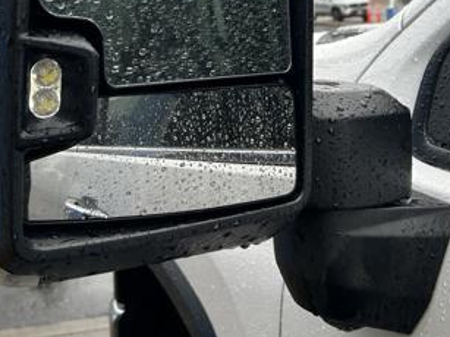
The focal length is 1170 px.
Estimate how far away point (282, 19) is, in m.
0.977
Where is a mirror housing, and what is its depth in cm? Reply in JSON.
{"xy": [37, 25], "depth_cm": 86.7}
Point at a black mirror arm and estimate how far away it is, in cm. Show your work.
Location: (362, 219)
Opposite edges: (353, 84), (371, 327)
Apparent size = √((371 - 353)² + (327 - 84)²) = 244 px
Actual size ≈ 20.6 cm
Distance from the camera = focal length · actual size / apparent size = 1170 · 20.6 / 244 = 98.8 cm
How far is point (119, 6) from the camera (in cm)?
91.3
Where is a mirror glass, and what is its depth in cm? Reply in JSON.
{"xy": [166, 15], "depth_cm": 93.6}
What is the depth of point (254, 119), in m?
0.966
